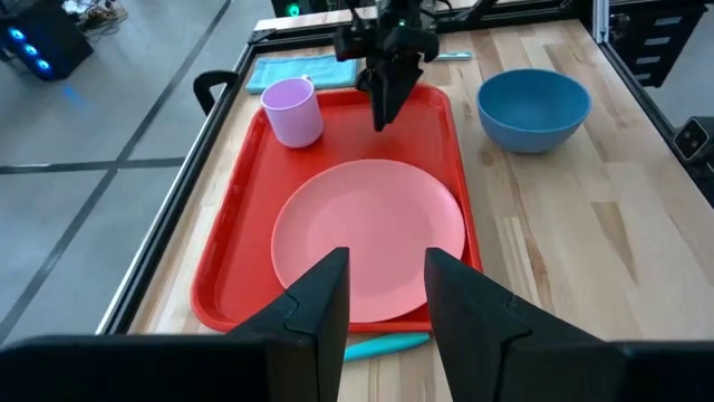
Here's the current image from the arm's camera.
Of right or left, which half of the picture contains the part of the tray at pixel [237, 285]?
left
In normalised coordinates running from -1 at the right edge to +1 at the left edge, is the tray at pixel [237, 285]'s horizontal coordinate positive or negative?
positive
